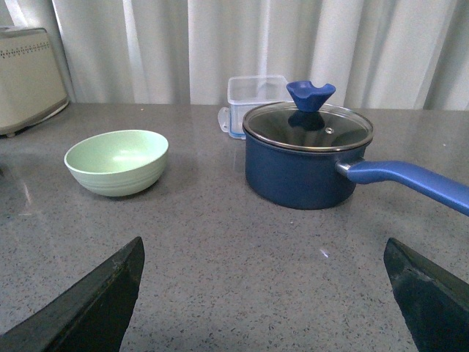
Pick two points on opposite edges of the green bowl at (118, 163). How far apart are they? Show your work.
True size ≈ 12.5 cm
Edges: (64, 163), (166, 163)
Size in the image = 166 − 64 = 102 px
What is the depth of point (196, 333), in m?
0.235
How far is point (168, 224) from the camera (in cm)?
35.0
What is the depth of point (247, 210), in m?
0.373
